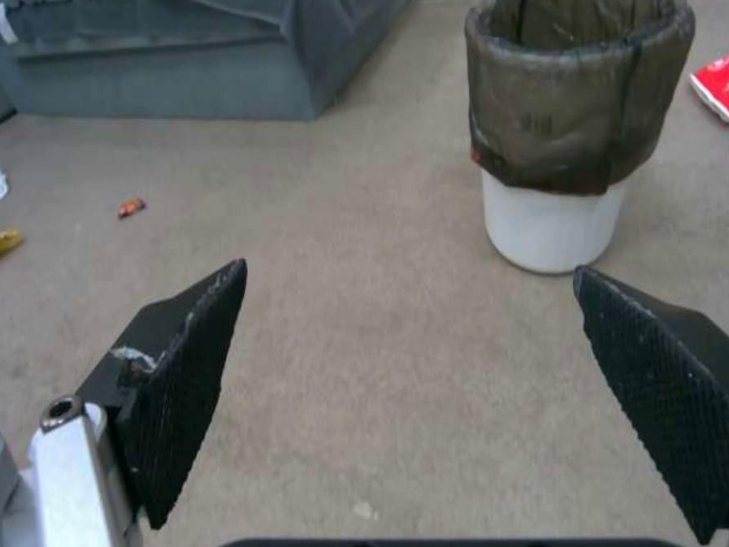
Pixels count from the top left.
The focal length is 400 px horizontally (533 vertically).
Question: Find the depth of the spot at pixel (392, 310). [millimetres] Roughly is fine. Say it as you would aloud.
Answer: six hundred seven millimetres

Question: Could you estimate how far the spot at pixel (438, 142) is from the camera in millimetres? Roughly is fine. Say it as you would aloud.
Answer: eight hundred eighty-eight millimetres

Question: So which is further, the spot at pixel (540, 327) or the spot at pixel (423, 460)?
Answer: the spot at pixel (540, 327)

